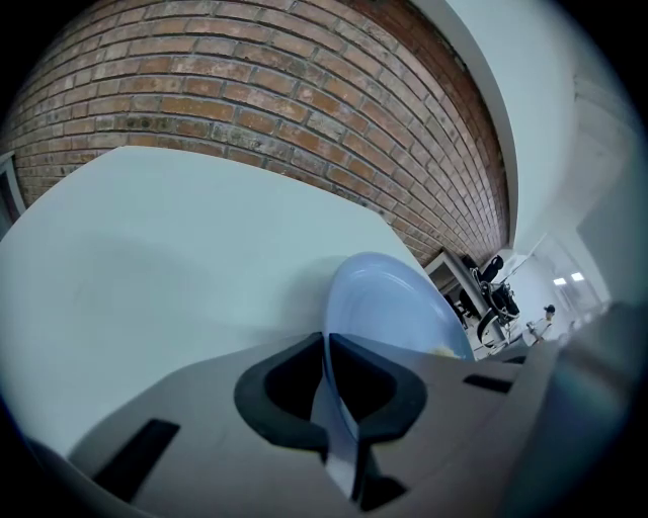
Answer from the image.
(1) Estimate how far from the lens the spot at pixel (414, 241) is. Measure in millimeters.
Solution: 883 millimeters
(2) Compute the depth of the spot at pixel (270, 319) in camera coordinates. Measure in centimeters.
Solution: 12.4 centimeters
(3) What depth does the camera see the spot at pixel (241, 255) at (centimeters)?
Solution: 15.0 centimeters
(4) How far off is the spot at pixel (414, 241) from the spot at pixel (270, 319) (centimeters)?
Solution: 99.5 centimeters
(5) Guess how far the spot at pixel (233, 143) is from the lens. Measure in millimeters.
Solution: 344 millimeters
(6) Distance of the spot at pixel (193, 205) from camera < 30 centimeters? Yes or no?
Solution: yes
